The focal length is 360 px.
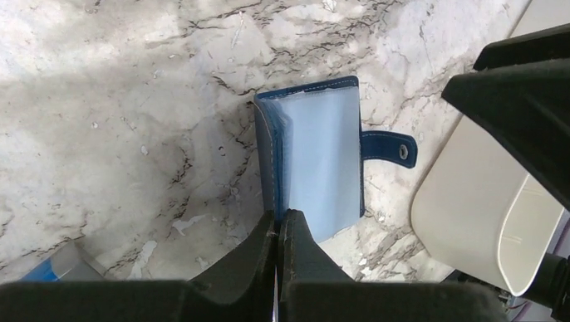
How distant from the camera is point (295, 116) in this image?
0.681 feet

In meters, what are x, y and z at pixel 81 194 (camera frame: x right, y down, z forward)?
(-0.090, 0.015, 0.161)

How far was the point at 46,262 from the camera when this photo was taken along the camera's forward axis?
0.153 meters

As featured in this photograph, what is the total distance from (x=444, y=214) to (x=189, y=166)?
0.671ft

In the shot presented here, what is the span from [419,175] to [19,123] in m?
0.280

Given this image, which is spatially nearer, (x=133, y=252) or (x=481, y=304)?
(x=481, y=304)

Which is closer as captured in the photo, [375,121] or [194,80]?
[194,80]

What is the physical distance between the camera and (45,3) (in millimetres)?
145

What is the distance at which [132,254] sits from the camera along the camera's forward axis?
0.582ft

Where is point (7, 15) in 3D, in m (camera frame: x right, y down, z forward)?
(-0.103, -0.054, 0.139)

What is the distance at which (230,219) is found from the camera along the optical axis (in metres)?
0.207

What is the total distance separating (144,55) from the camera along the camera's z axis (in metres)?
0.169

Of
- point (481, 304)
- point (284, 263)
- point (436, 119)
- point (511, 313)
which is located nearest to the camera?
point (481, 304)

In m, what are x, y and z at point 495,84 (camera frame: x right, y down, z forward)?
(0.087, -0.032, 0.145)

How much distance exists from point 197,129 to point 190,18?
5.4 centimetres

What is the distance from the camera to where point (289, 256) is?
92 mm

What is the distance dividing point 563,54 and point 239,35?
0.508ft

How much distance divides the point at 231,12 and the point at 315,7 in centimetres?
5.8

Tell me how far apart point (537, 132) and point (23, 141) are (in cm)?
20.7

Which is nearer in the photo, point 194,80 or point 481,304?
point 481,304

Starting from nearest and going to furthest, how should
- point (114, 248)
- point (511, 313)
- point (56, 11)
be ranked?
point (56, 11)
point (114, 248)
point (511, 313)

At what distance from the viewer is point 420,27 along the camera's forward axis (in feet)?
0.930

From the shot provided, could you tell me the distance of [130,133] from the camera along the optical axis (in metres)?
0.170
